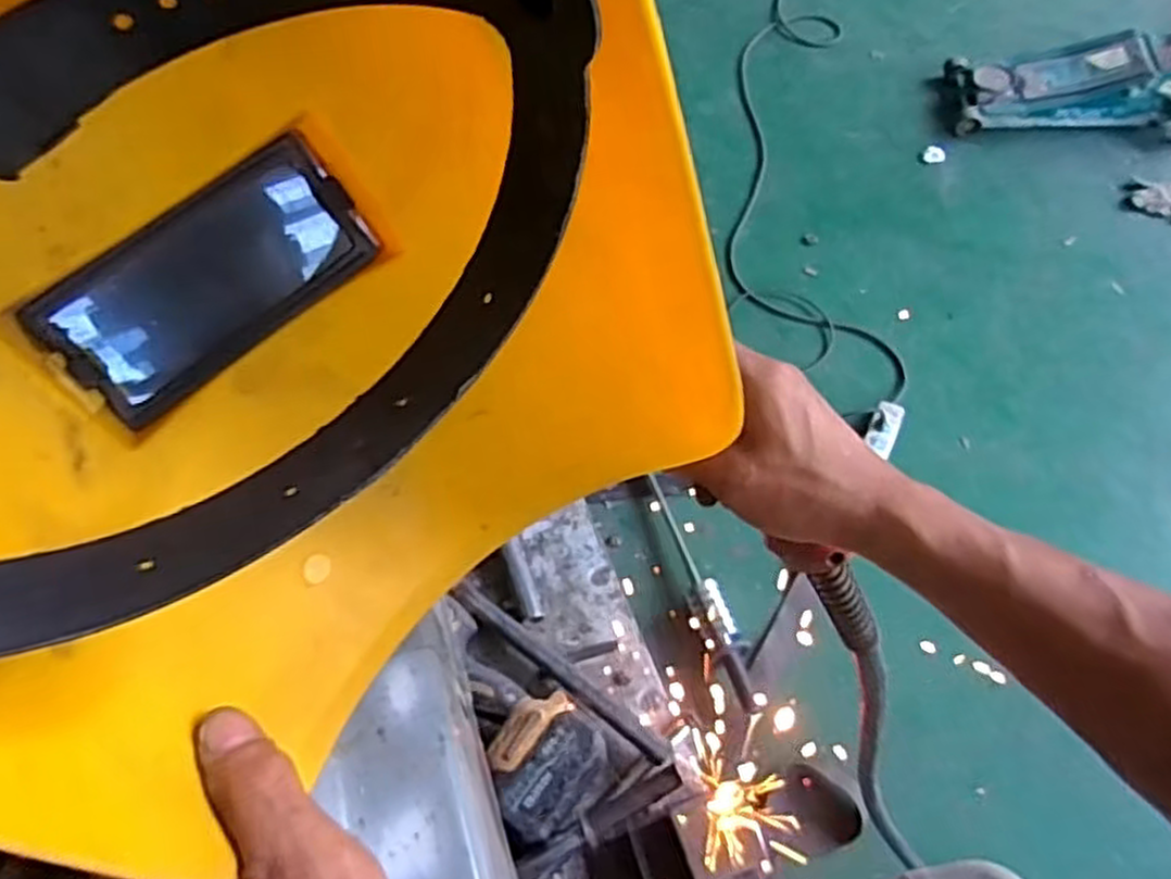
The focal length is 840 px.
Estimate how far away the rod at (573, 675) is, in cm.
86.7
